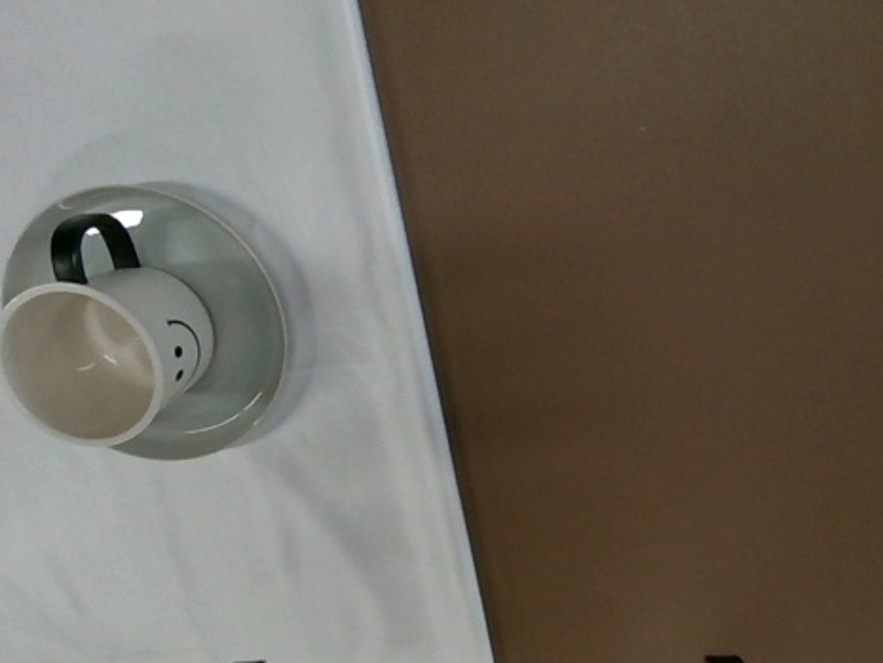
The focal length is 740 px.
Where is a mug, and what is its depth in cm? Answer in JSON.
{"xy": [99, 352], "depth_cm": 49.2}
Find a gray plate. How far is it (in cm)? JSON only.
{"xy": [179, 238], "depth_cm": 46.2}
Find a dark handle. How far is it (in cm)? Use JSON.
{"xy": [69, 234], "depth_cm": 40.5}
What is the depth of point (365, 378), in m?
0.50
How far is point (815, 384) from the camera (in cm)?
49.1
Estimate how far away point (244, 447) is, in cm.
51.7
